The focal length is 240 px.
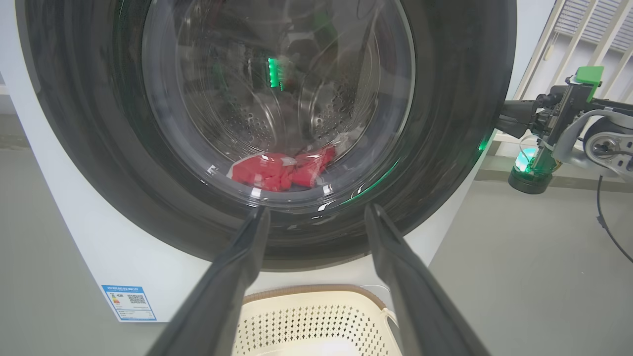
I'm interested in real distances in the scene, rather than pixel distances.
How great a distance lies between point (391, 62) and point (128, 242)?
43.9cm

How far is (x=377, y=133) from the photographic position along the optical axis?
0.34 metres

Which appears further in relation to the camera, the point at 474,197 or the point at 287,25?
the point at 474,197

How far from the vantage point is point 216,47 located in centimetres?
28.4

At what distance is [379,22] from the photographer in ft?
0.85

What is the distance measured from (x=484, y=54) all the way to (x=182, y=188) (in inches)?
14.39

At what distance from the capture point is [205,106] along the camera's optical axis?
32.0cm

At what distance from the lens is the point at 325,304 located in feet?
1.49

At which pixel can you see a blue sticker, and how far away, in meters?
(129, 301), 0.414 meters

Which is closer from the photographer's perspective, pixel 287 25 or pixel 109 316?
pixel 287 25

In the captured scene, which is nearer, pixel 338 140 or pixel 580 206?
pixel 338 140

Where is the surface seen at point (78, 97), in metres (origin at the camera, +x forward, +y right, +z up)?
(0.221, -0.233, 0.091)

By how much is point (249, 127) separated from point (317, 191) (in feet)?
0.45

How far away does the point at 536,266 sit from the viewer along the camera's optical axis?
769 millimetres

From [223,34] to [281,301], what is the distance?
41.5 cm

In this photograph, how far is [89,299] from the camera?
1.635 ft

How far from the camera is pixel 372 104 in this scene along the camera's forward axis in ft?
1.08

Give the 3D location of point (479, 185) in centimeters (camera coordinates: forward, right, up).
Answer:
(126.6, 86.4, 2.5)
